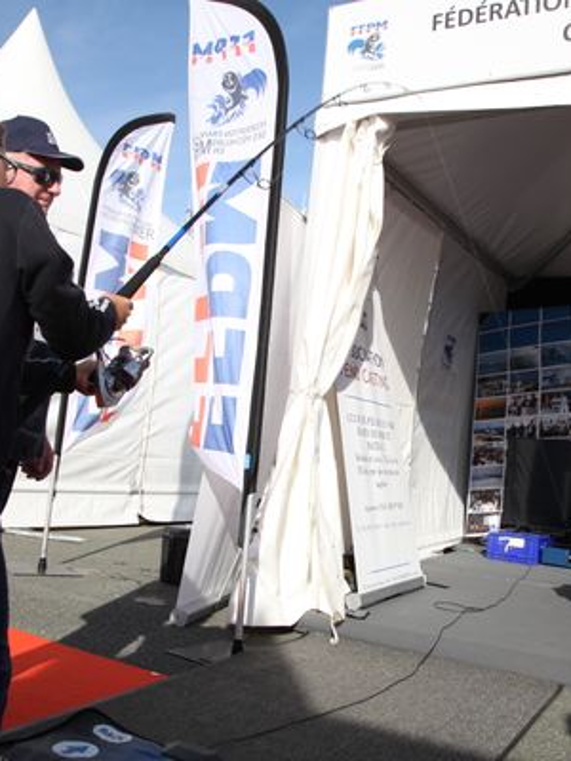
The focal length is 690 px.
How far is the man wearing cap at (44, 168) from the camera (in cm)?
162.4
